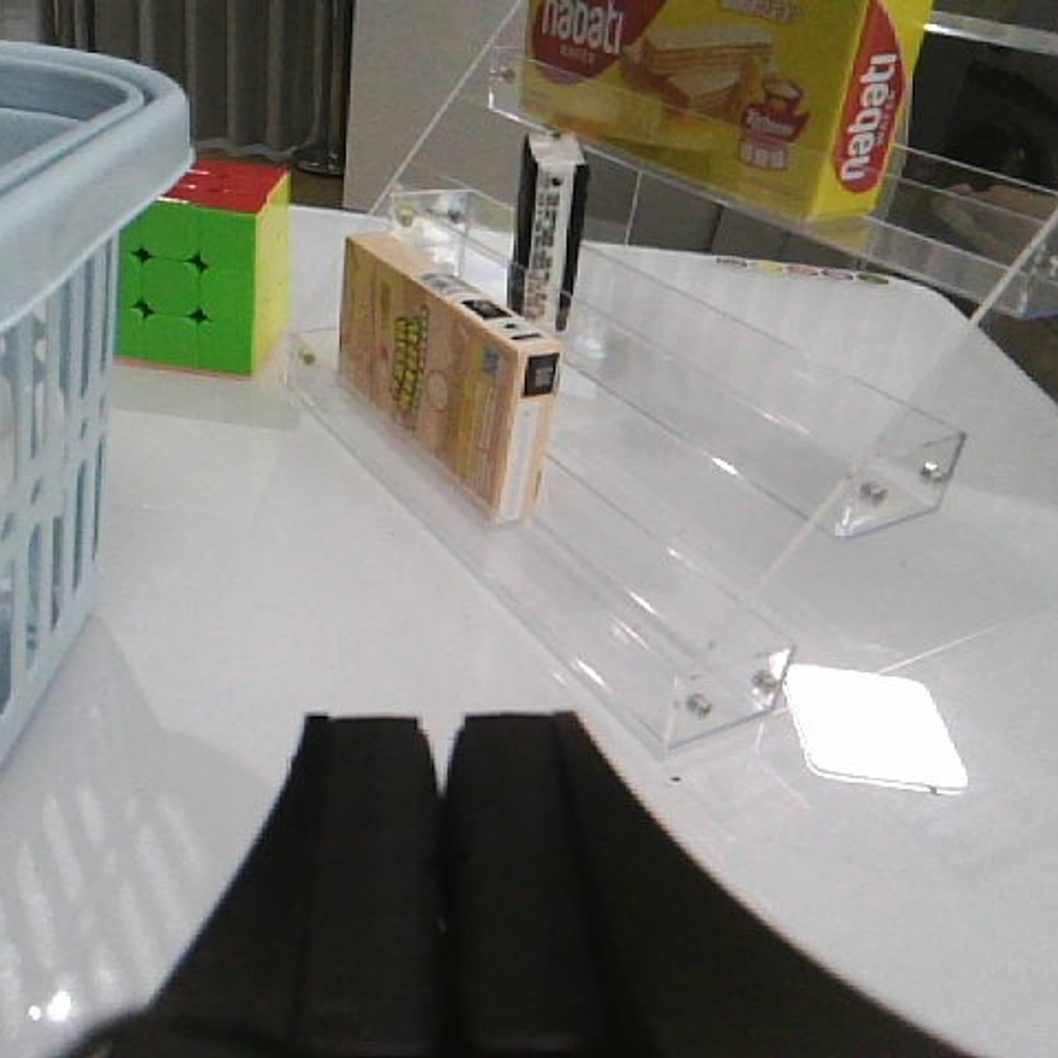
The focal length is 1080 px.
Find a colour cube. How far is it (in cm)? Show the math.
Pixel: (206, 252)
Edge pixels: (200, 369), (209, 160)
Apparent size = √((209 - 200)² + (369 - 160)²) = 209 px
Actual size ≈ 11.6 cm
Distance from the camera = focal length × actual size / apparent size = 1080 × 11.6 / 209 = 59.9 cm
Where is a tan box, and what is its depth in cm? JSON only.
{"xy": [457, 369], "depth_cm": 47.6}
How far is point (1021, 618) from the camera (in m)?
0.466
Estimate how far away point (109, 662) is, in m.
0.380
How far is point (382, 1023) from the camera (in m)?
0.071
